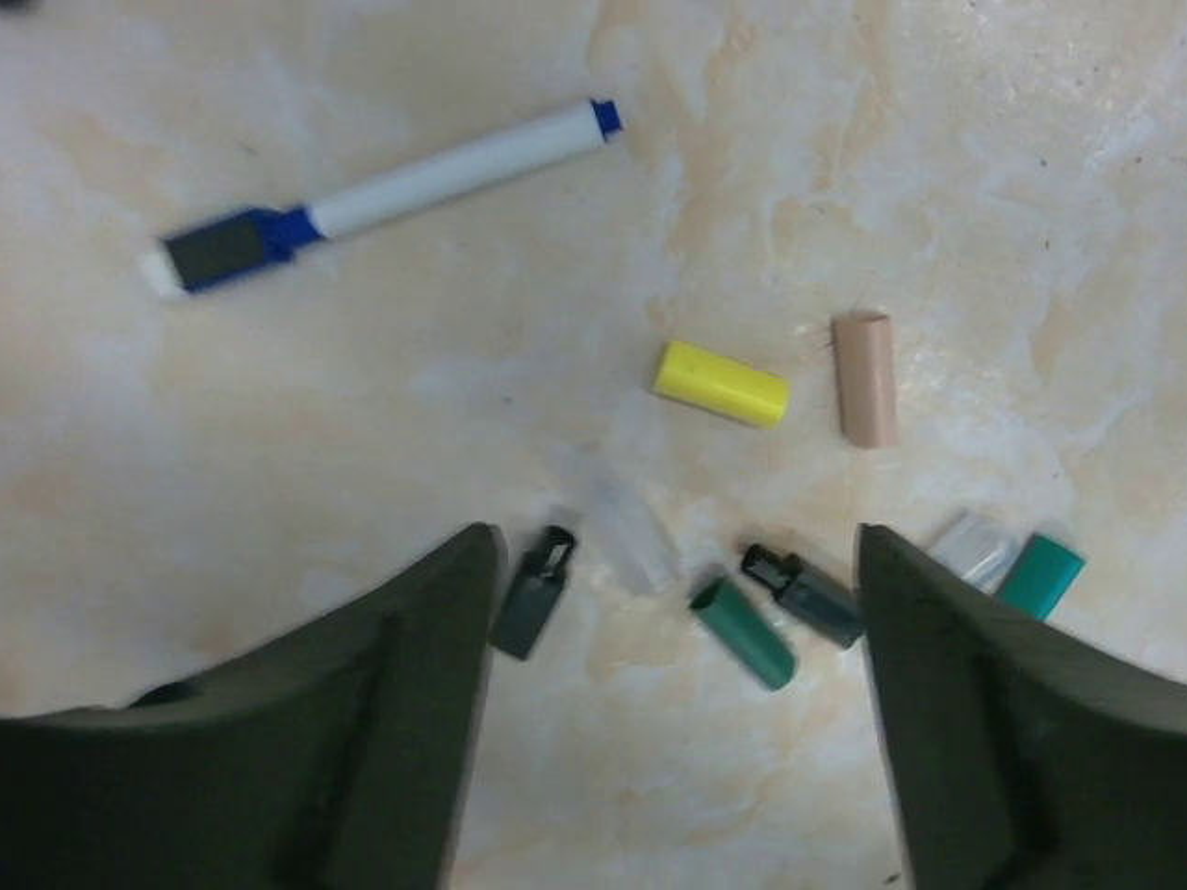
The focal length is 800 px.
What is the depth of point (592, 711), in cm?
21.4
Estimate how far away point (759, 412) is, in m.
0.186
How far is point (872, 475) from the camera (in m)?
0.201
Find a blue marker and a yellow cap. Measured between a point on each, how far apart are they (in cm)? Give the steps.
Blue marker: pixel (203, 258), depth: about 17.3 cm
Yellow cap: pixel (711, 381), depth: about 18.5 cm
Offset across the image: about 11.4 cm
Depth offset = 18.5 - 17.3 = 1.2 cm
Straight-line distance = sqrt(offset across the image^2 + depth offset^2) = sqrt(11.4^2 + 1.2^2) = 11.5 cm
